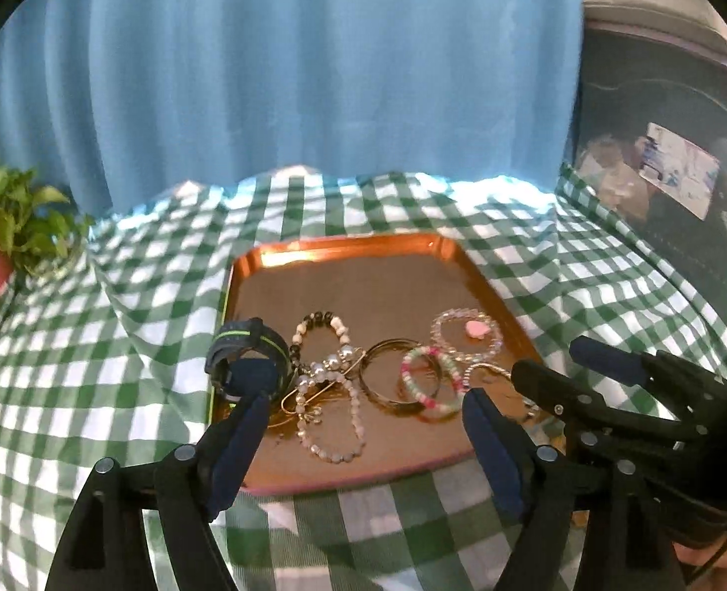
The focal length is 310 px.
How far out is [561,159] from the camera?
0.45 meters

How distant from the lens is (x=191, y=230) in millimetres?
392

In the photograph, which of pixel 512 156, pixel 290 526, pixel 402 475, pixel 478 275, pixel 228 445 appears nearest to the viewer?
pixel 228 445

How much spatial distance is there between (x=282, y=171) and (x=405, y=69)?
0.28m

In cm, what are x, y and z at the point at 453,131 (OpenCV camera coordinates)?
(14.7, -26.8, 43.4)

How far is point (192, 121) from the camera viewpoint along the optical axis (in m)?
0.39

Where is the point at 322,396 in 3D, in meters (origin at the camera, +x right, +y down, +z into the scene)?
(-0.030, 0.072, 0.210)

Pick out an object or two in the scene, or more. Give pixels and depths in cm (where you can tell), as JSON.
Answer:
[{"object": "pearl bead string", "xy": [331, 409]}, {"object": "dark watch", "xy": [247, 345], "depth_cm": 16.4}, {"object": "copper tray", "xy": [344, 255], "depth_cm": 34.5}, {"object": "gold bangle", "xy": [393, 377]}, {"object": "blue curtain", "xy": [284, 71], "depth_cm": 38.1}, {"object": "pink-green bead bracelet", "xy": [433, 379]}]

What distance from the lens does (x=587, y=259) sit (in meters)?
0.37

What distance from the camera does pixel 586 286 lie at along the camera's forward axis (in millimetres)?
312

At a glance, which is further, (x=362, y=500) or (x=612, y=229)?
(x=612, y=229)

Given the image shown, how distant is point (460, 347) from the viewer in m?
0.24

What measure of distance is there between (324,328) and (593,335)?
0.903 ft

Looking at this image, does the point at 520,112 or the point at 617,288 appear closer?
the point at 617,288

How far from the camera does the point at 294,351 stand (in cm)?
23.6

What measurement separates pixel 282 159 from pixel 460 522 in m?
0.56

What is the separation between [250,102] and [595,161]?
0.67 metres

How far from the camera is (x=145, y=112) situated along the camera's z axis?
349 mm
